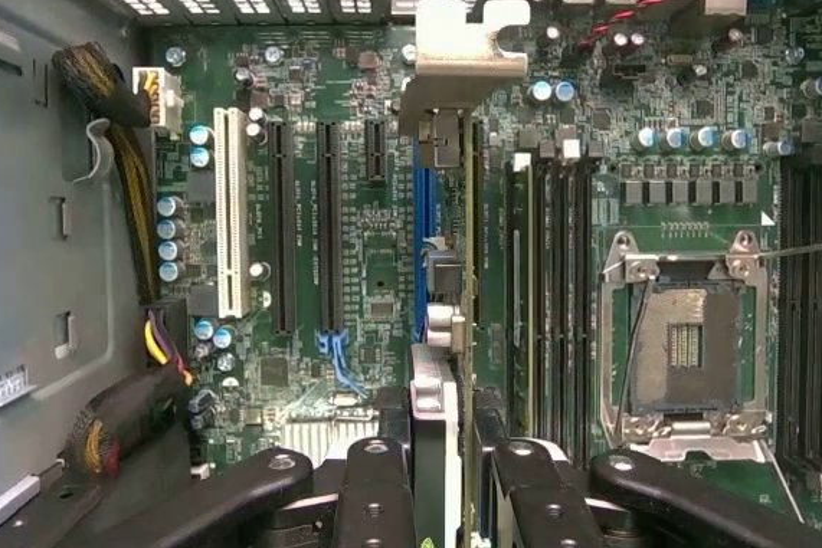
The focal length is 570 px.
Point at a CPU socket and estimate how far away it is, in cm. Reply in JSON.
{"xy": [684, 350], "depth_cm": 25.2}
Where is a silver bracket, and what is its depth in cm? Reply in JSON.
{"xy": [462, 48], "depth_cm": 11.6}
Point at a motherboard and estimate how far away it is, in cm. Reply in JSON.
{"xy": [321, 355], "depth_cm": 24.7}
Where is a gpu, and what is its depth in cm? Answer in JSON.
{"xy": [438, 386], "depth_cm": 14.2}
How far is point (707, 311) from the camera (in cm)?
25.0
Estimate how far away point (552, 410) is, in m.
0.248
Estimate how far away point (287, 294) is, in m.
0.239
